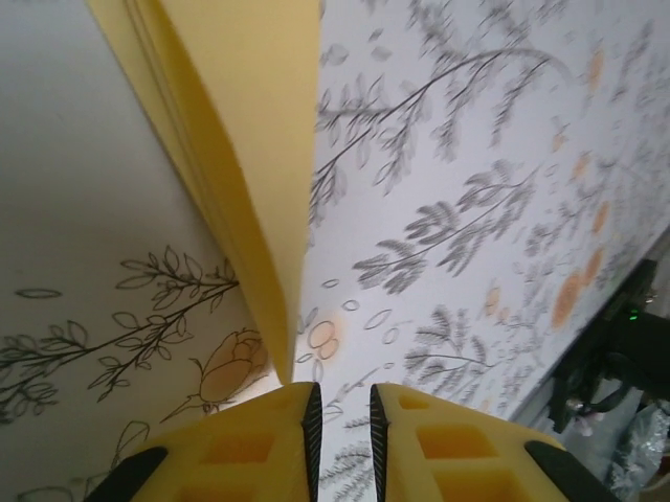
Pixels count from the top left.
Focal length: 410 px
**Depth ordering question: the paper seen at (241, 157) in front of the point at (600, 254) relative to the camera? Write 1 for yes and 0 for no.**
1

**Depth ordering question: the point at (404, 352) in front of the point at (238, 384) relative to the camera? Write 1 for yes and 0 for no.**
0

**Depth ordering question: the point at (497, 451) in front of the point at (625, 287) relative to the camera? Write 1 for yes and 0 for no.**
1

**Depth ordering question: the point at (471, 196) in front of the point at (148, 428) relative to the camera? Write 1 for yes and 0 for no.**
0

